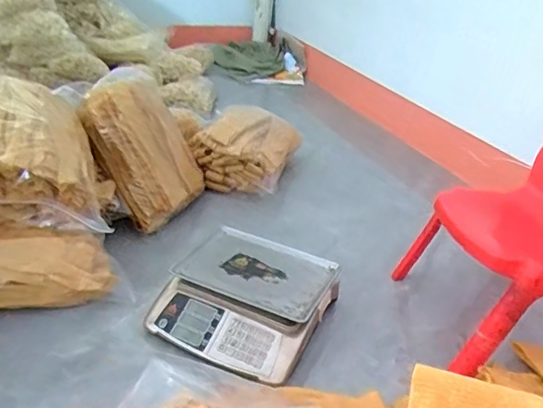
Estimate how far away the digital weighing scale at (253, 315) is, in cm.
116.3
